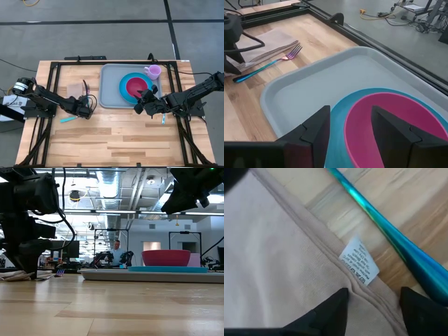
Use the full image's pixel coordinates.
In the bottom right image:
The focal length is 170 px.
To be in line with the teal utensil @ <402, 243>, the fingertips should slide 1.4 centimetres right.
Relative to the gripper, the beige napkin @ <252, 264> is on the left.
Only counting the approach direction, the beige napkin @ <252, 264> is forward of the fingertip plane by 1.6 centimetres.
